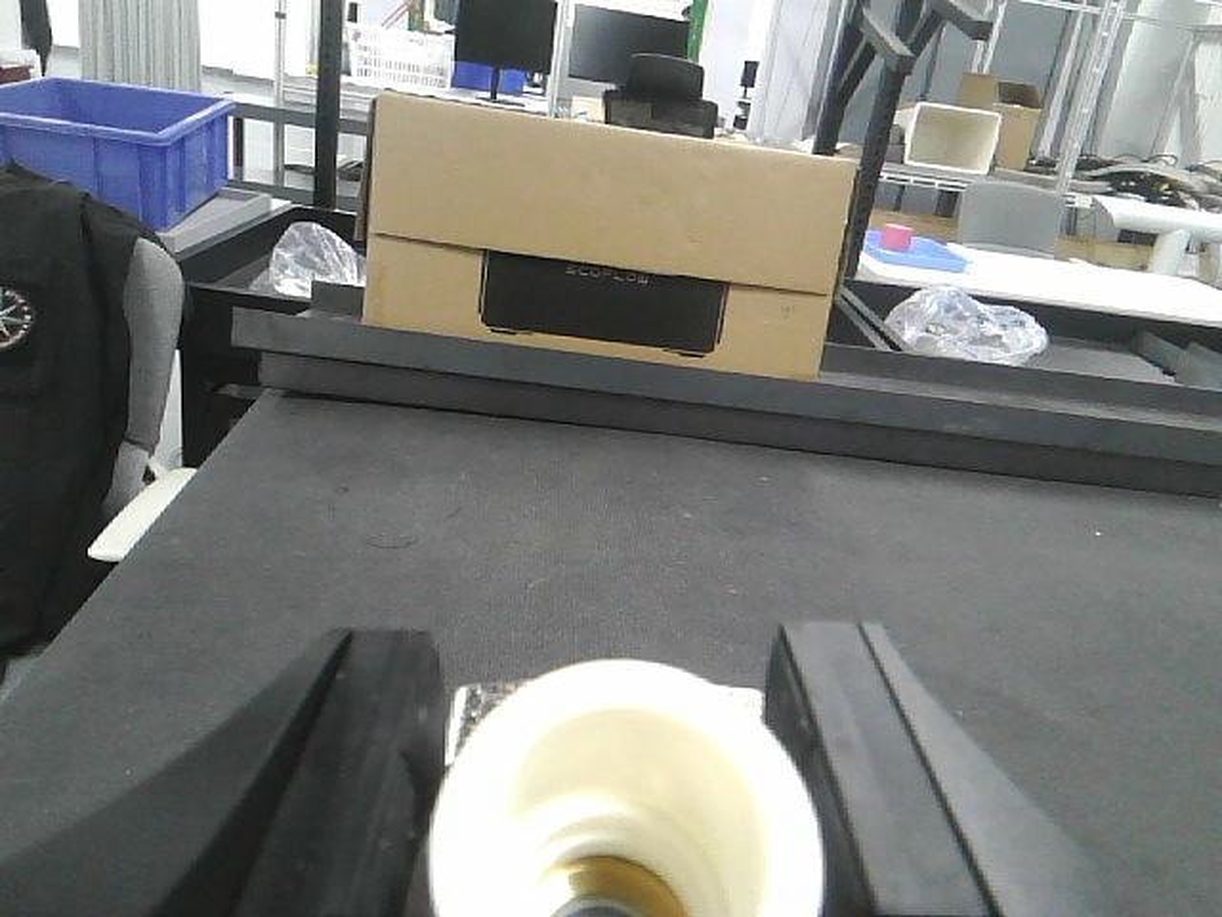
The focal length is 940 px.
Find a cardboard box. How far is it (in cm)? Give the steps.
Pixel: (608, 230)
Opposite edges: (362, 206), (837, 272)
Size in the image = √((837 - 362)² + (272 - 206)²) = 480 px
Physical size ≈ 46.1 cm
Depth = focal length × physical size / size in the image = 940 × 46.1 / 480 = 90.3 cm
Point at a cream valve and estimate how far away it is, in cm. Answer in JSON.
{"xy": [627, 812], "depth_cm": 9.5}
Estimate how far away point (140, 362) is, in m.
1.048
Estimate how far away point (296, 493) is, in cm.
75.3
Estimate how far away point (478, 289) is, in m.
0.907
